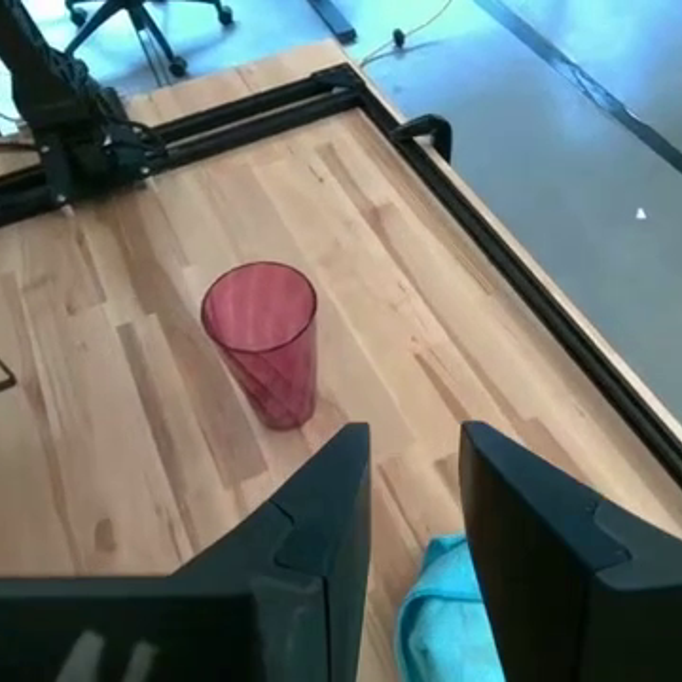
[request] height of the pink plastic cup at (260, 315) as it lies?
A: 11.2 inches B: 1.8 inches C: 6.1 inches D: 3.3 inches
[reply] C
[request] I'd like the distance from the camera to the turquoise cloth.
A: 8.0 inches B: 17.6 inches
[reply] B
